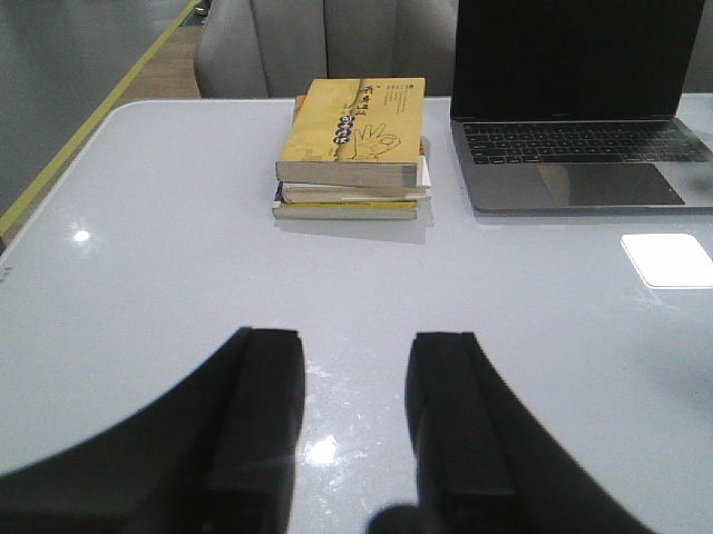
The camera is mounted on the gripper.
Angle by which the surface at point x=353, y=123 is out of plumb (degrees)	87
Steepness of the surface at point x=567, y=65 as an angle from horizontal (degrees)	82
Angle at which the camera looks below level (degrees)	42
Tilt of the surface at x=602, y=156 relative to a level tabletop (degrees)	0
